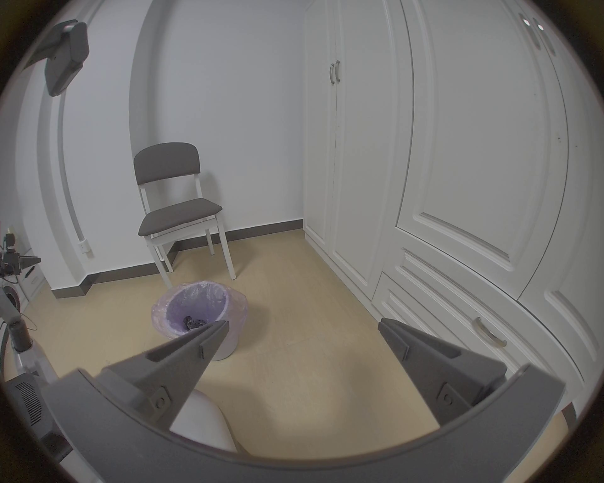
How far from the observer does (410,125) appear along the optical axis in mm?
342

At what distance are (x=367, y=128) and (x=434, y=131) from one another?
0.260m

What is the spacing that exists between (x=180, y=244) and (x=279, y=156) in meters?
1.063

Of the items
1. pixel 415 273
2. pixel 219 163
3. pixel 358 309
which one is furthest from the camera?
pixel 219 163

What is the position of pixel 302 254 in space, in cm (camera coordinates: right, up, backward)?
(0.3, -9.0, -115.1)

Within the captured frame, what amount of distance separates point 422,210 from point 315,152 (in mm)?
707

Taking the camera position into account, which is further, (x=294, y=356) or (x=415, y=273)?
(x=294, y=356)

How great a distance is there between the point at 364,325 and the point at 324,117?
1.017 metres

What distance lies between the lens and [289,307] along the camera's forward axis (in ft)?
2.459

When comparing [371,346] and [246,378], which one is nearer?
[246,378]

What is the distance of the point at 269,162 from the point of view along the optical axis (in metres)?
1.160

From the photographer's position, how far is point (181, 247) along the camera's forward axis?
115.2 centimetres

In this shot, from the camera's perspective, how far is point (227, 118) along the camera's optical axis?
0.899m

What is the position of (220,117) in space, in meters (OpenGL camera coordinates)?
(-0.559, 0.853, -0.880)

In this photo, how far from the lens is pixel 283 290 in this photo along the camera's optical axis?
847 millimetres

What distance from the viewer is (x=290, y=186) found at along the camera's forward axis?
4.306 feet

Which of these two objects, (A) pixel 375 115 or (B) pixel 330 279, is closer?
(A) pixel 375 115

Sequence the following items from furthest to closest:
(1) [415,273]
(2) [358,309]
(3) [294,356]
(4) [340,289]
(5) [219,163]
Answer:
(5) [219,163], (4) [340,289], (2) [358,309], (3) [294,356], (1) [415,273]

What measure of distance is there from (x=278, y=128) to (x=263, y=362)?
1.403m

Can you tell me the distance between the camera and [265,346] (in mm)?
570

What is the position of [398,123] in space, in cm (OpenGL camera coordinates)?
(28.5, 35.0, -37.3)

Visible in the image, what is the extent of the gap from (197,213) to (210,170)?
0.575 meters

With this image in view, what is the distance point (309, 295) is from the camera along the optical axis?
32.10 inches
